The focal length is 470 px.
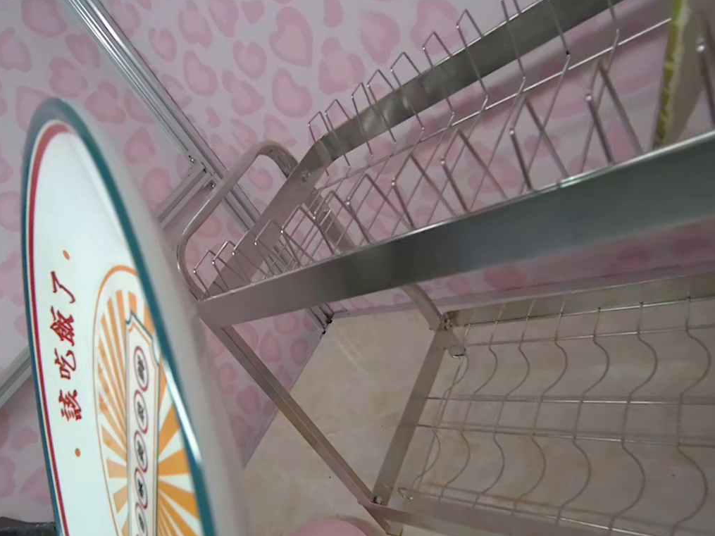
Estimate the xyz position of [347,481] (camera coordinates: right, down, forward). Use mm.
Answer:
(-13, 221, 513)

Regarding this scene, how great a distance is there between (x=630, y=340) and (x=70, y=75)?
2.885 ft

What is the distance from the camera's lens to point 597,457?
514 millimetres

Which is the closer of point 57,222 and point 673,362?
point 57,222

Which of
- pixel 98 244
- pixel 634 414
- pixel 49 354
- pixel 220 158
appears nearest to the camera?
pixel 98 244

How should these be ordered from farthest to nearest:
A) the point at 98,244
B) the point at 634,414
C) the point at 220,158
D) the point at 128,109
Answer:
the point at 220,158 → the point at 128,109 → the point at 634,414 → the point at 98,244

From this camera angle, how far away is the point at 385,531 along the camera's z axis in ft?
1.835

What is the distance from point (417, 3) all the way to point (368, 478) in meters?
0.553

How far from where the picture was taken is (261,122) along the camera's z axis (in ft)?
2.635

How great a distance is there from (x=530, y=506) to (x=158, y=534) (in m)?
0.471

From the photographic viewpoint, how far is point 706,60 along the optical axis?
0.225 meters

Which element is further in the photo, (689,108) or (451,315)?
(451,315)

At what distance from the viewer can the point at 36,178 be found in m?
0.138

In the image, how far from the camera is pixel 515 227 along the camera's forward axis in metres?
0.240

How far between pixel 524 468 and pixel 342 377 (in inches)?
14.32

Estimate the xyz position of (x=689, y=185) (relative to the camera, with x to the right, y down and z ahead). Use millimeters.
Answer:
(113, -25, 203)

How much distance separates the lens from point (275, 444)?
0.804m

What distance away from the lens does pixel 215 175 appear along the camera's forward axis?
89.6 cm

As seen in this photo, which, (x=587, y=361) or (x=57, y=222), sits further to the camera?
(x=587, y=361)

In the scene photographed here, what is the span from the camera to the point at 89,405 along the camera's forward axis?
0.553ft

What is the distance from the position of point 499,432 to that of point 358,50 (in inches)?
18.93

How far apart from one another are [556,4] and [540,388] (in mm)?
380

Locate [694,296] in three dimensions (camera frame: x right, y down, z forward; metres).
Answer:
(0.339, 0.034, 0.586)
